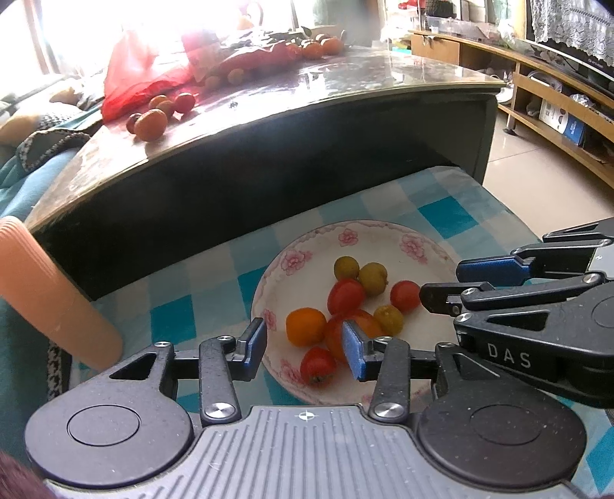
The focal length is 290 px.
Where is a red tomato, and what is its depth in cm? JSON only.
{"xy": [405, 294], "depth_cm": 23.0}
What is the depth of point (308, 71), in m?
0.360
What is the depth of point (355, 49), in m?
0.525
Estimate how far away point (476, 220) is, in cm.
30.0
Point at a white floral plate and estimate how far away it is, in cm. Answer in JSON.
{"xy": [307, 246], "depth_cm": 28.3}
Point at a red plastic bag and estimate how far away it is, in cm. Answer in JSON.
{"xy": [142, 77], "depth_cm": 47.2}
